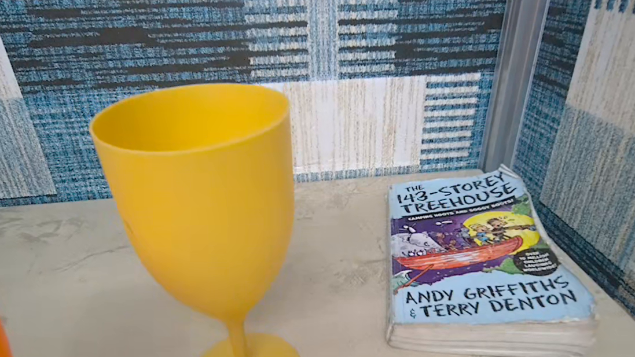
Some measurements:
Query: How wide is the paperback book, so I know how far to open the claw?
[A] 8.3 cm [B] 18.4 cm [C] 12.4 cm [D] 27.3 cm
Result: [C] 12.4 cm
